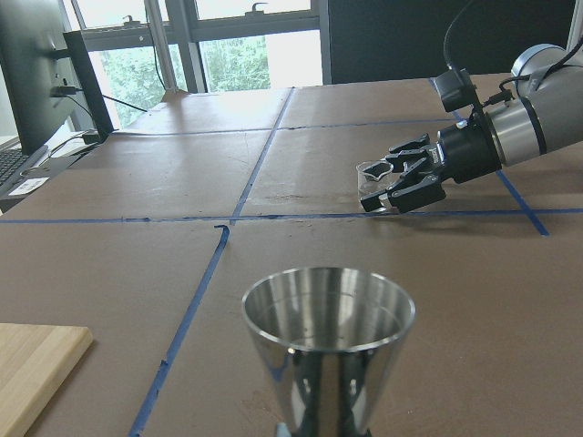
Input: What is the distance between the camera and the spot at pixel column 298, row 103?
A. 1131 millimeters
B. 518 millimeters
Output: A
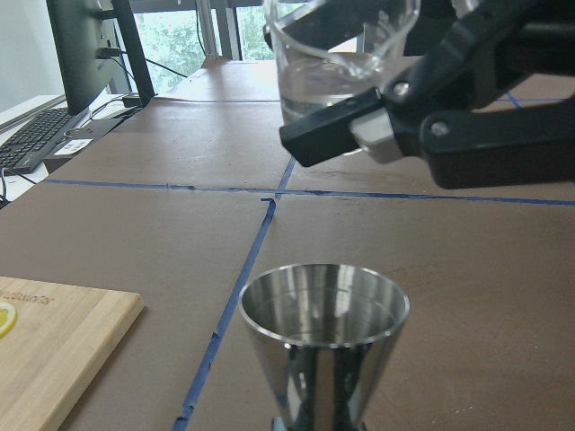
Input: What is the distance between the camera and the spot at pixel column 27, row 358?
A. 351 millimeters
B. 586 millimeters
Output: A
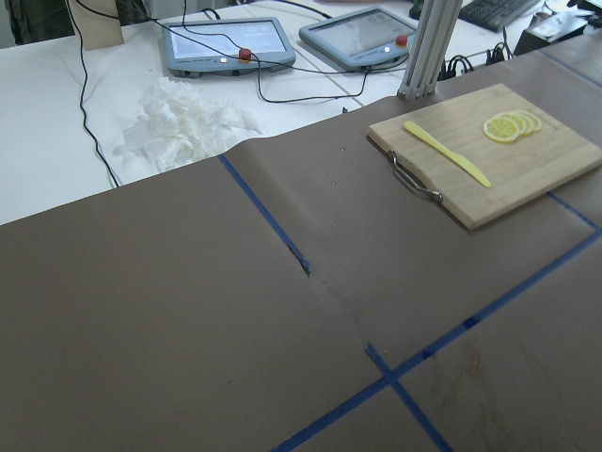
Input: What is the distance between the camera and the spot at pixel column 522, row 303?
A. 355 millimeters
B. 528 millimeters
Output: B
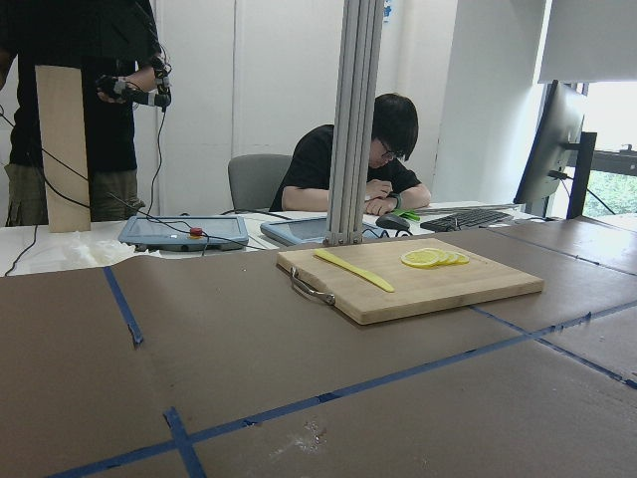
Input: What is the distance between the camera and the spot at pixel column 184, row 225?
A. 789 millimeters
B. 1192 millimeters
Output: B
